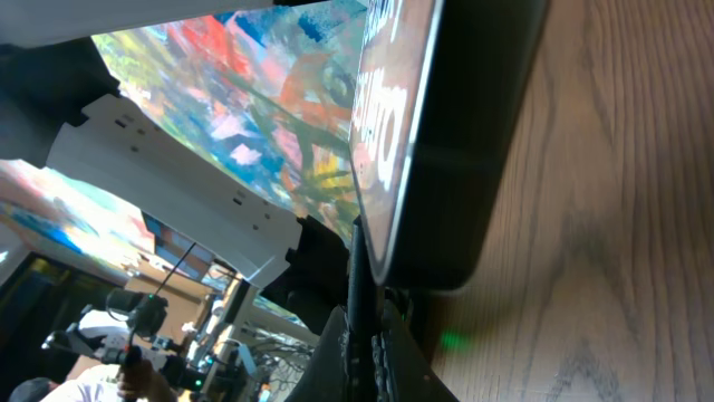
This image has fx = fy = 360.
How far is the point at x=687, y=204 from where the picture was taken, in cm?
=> 21 cm.
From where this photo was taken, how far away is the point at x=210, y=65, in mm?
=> 993 mm.
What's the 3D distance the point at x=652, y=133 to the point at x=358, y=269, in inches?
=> 11 in.
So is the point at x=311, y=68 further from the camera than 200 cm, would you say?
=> No.
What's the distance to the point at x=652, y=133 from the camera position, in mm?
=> 254 mm.
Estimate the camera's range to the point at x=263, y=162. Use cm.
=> 130 cm.
